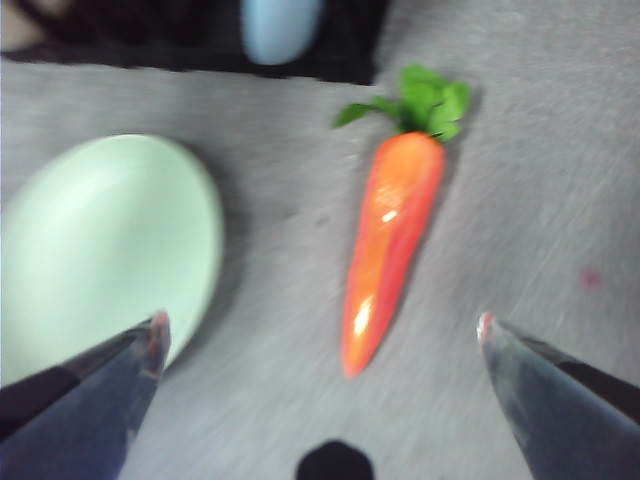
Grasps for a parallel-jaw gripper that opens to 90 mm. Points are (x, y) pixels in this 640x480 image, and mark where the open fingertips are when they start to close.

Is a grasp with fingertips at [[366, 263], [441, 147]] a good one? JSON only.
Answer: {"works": false, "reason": "too_narrow"}

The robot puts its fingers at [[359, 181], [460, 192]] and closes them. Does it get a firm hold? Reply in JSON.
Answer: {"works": true}

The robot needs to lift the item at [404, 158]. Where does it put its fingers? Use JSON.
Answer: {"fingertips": [[352, 212], [441, 237]]}

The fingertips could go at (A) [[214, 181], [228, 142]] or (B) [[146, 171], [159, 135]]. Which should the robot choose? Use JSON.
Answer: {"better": "B", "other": "misses"}

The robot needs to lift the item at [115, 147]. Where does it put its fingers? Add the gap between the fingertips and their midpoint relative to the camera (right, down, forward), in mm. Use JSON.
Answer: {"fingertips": [[136, 174], [157, 132]], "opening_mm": 38, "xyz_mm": [-141, -67, 354]}

